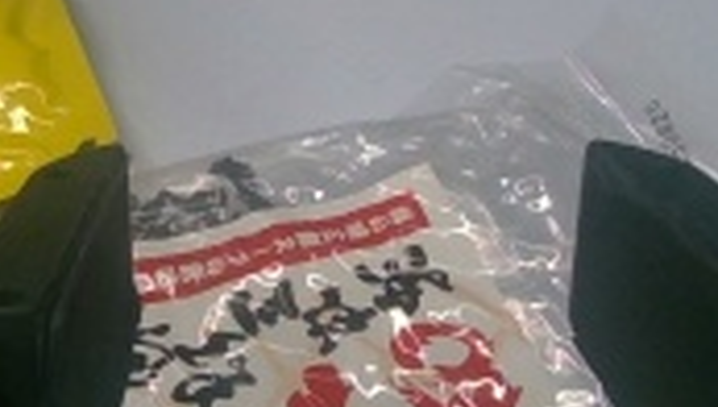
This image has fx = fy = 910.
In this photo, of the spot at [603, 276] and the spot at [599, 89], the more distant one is the spot at [599, 89].
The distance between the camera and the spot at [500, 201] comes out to 22cm.
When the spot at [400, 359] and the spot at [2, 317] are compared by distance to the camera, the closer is the spot at [2, 317].
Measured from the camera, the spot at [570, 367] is 19cm away.
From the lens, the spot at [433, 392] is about 18cm away.
